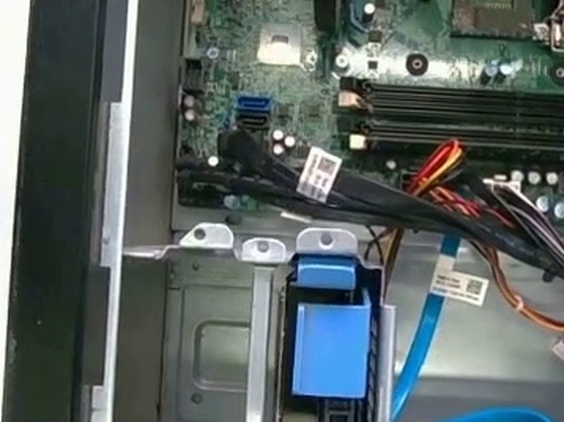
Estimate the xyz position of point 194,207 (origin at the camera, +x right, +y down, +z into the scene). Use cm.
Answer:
(-4.5, -0.2, 33.1)

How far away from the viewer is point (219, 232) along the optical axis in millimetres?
180

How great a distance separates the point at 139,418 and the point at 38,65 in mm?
171

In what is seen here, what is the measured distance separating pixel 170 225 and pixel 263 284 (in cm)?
15.2

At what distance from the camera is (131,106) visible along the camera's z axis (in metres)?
0.18

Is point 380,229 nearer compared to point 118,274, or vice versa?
point 118,274

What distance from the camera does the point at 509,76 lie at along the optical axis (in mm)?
316

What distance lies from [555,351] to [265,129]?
19.3cm

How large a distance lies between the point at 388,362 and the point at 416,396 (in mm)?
157

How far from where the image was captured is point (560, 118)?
0.31m

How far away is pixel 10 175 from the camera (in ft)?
1.15

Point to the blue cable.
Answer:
(489,419)

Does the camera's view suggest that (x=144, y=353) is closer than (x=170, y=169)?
Yes

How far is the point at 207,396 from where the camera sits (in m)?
0.33

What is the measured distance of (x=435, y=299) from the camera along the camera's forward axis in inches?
10.90

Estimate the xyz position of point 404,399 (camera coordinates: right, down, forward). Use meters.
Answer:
(0.052, 0.080, 0.262)

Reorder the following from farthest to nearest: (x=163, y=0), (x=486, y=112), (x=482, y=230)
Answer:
1. (x=486, y=112)
2. (x=163, y=0)
3. (x=482, y=230)

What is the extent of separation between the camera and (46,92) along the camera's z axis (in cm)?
16.8
